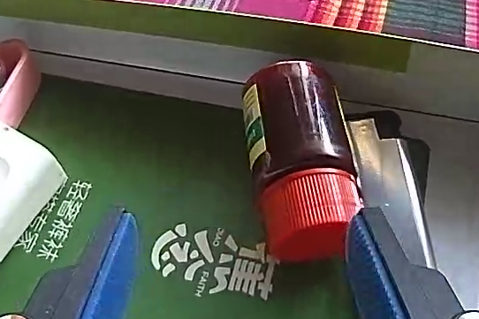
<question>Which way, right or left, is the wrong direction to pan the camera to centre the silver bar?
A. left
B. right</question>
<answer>A.</answer>
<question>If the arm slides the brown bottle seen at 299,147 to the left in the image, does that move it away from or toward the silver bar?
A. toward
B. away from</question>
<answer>B.</answer>
